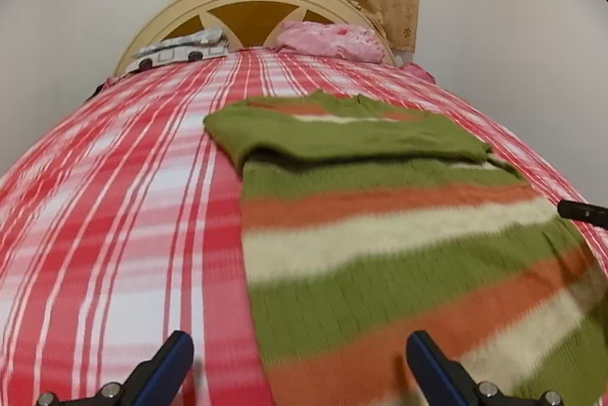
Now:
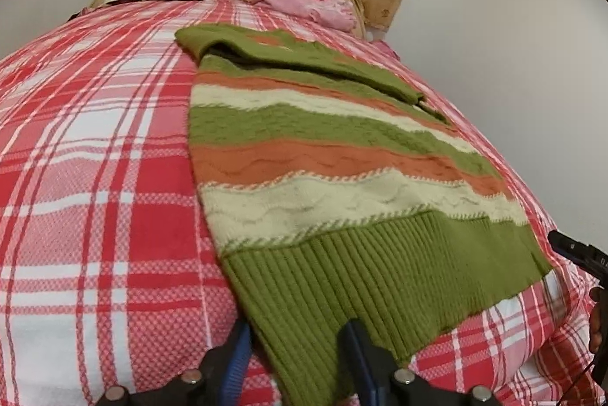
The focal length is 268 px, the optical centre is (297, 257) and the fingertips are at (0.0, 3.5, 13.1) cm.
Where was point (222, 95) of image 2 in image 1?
[283, 254]
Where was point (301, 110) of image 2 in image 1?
[384, 259]
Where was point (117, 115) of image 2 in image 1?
[159, 302]
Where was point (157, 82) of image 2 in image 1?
[195, 221]
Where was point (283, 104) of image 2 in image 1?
[362, 257]
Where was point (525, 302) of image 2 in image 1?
[603, 403]
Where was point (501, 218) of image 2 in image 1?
[588, 308]
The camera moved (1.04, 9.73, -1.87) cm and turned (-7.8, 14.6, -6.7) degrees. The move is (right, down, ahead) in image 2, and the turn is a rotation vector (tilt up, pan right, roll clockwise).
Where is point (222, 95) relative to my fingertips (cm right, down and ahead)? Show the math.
Same point in image 1: (283, 254)
Lens distortion: too large to triangulate
Depth by eye ≈ 17.3 cm
Right of the camera ≈ -5.8 cm
Down from the camera ≈ -12.4 cm
From the fingertips = (right, down, depth) - fingertips = (-5.8, -12.4, 17.3) - (0.0, 3.5, 13.1) = (-5.8, -15.9, 4.2) cm
Would the fingertips close on that exact spot? no
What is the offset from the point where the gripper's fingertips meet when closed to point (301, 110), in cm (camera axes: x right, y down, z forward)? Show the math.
Same point in image 1: (384, 259)
Lens distortion: too large to triangulate
Depth by eye ≈ 18.7 cm
Right of the camera ≈ 0.3 cm
Down from the camera ≈ -11.5 cm
From the fingertips = (right, down, depth) - fingertips = (0.3, -11.5, 18.7) - (0.0, 3.5, 13.1) = (0.3, -15.0, 5.6) cm
Would the fingertips close on that exact spot? no
